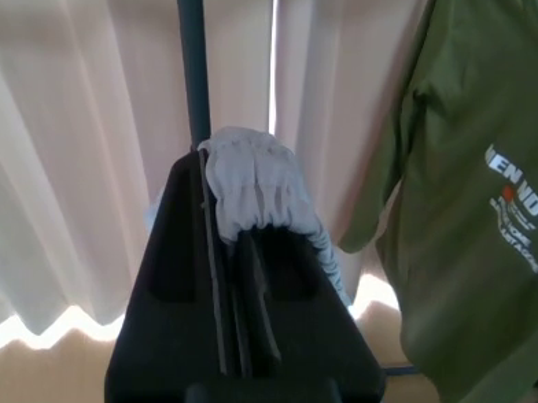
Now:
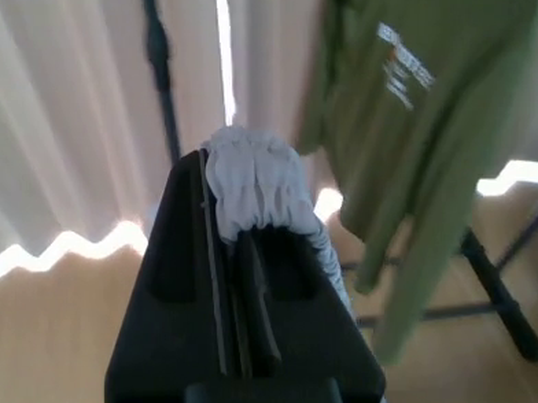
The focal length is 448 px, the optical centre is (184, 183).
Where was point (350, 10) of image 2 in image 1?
[436, 115]
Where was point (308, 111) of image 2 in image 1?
[362, 206]
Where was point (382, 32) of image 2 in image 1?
[491, 159]
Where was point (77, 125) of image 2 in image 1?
[94, 210]
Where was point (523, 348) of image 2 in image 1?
out of view
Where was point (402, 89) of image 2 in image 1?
[525, 243]
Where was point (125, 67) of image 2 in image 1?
[155, 155]
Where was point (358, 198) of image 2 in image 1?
[432, 337]
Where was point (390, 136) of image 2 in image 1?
[494, 291]
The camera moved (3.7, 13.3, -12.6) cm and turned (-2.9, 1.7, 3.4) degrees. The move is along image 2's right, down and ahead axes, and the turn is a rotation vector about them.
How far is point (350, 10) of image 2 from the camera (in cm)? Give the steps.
Same point in image 1: (436, 115)
Lens distortion: small
Without the rotation = (436, 115) rotated by (2.9, -1.7, -3.4) degrees = (416, 78)
Disparity in y = 78 - 10 = 68 px
Pixels from centre = 78 - 183 = -105 px
Depth = (focal length × move down - pixels from centre × move ahead) / disparity = (448 × 13.3 - (-105) × (-12.6)) / 68 = (5958.4 - 1323) / 68 = 4635.4 / 68 = 68.2 cm
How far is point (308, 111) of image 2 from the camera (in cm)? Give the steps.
Same point in image 1: (362, 206)
Lens distortion: small
Without the rotation = (362, 206) rotated by (2.9, -1.7, -3.4) degrees = (347, 173)
Disparity in y = 173 - 111 = 62 px
Pixels from centre = 173 - 183 = -10 px
Depth = (focal length × move down - pixels from centre × move ahead) / disparity = (448 × 13.3 - (-10) × (-12.6)) / 62 = (5958.4 - 126) / 62 = 5832.4 / 62 = 94.1 cm
